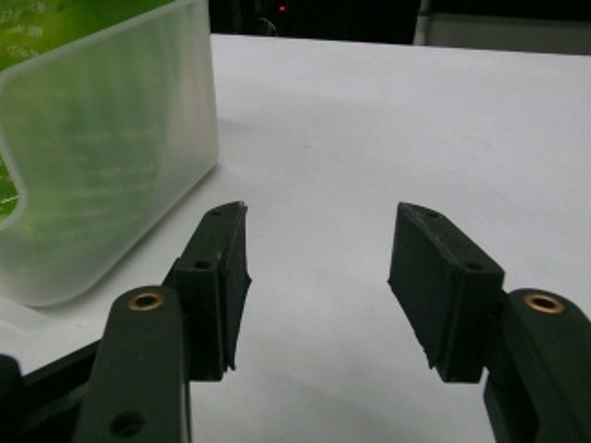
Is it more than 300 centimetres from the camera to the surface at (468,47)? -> No.
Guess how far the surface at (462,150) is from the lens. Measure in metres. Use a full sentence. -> The surface at (462,150) is at a depth of 0.235 metres.
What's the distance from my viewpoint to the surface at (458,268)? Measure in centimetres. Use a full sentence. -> Relative to the camera, the surface at (458,268) sits at a depth of 7.3 centimetres.
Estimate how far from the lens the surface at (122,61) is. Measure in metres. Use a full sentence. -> The depth of the surface at (122,61) is 0.140 metres.
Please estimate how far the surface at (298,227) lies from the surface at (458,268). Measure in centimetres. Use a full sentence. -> The real-world distance between the surface at (298,227) and the surface at (458,268) is approximately 12.0 centimetres.
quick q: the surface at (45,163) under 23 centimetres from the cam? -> Yes.
